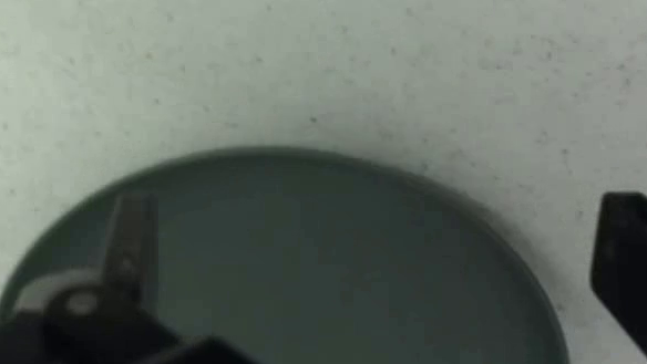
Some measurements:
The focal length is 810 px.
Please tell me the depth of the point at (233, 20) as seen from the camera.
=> 0.324 meters
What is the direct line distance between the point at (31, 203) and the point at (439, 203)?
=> 0.181 meters
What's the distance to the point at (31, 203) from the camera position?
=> 0.360 meters
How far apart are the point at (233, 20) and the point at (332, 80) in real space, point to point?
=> 0.048 meters
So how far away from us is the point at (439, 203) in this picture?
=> 0.349 meters
